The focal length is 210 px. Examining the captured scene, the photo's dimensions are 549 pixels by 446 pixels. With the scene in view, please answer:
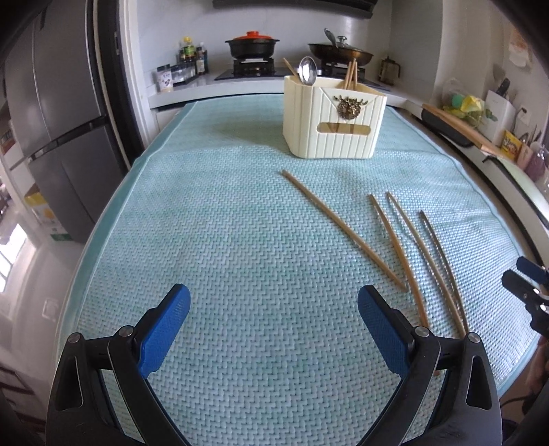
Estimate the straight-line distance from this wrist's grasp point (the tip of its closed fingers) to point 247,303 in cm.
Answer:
6.1

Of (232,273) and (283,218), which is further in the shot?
(283,218)

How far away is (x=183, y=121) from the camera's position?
49.3cm

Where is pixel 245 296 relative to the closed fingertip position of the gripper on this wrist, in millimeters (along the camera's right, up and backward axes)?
(-24, -27, -52)

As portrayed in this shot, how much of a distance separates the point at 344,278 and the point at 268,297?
76mm

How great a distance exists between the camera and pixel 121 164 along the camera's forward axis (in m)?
0.708

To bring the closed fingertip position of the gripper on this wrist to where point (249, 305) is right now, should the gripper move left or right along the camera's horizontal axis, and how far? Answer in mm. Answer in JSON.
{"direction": "left", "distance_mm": 20}

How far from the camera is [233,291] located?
186 mm

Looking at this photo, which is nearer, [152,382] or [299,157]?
[152,382]

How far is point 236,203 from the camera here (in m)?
0.266

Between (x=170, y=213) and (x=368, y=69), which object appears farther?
(x=368, y=69)

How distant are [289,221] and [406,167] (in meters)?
0.283

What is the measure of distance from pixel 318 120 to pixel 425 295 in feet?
0.907

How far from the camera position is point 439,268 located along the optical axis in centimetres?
19.4

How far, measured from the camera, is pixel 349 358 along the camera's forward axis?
14.0 cm

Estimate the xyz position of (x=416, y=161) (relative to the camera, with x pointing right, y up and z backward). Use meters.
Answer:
(0.309, 0.143, -0.364)

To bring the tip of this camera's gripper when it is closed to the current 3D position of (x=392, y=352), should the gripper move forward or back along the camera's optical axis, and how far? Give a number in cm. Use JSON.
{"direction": "back", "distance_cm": 6.5}

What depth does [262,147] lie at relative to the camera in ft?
1.168

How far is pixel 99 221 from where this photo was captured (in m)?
0.245

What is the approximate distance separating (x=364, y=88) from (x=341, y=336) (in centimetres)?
41.3

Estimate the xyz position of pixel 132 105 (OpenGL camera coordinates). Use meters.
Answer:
(-0.501, 0.434, -0.540)

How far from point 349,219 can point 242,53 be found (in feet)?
2.979

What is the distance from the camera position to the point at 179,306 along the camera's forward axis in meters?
0.098

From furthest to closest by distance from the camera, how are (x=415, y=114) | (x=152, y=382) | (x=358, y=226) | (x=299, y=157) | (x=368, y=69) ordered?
(x=368, y=69), (x=415, y=114), (x=299, y=157), (x=358, y=226), (x=152, y=382)

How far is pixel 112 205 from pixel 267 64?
2.864 ft

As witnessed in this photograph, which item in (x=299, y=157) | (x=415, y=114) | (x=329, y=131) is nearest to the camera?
(x=329, y=131)

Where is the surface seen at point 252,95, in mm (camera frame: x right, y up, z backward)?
(-71, 458, -632)
